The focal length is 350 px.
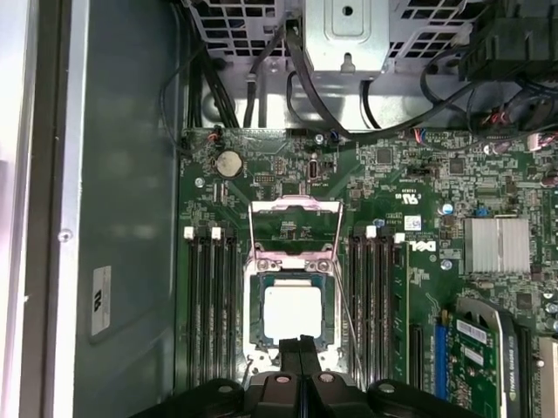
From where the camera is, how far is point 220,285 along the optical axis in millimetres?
268

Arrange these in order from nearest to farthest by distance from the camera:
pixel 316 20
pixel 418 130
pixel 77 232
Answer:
1. pixel 77 232
2. pixel 316 20
3. pixel 418 130

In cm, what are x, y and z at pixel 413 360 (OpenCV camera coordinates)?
(10.5, 11.4, 26.5)

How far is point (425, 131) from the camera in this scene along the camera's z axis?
0.276m

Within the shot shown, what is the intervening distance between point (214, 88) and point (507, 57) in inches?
8.13

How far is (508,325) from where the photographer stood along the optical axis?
200 millimetres

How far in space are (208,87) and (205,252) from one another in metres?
0.141

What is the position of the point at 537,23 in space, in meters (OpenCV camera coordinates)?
(0.154, -0.112, 0.202)

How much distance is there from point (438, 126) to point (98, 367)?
0.953ft

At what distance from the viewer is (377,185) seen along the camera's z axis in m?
0.274

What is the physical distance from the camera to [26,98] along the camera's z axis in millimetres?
300

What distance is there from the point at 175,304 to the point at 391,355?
17.2 centimetres

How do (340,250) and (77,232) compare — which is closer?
(77,232)

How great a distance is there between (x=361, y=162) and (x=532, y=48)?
0.410ft

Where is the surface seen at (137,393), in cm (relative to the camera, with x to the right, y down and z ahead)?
(-8.4, 10.8, 20.5)

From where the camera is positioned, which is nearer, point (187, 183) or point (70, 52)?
point (70, 52)

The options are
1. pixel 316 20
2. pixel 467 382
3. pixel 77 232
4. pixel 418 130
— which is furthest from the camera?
pixel 418 130

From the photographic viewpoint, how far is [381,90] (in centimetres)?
29.2

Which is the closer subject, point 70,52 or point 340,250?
point 70,52

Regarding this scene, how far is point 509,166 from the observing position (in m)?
0.274

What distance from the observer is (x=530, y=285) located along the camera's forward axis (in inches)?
10.53

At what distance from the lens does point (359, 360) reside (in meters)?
0.265

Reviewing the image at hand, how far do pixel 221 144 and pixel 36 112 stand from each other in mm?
158
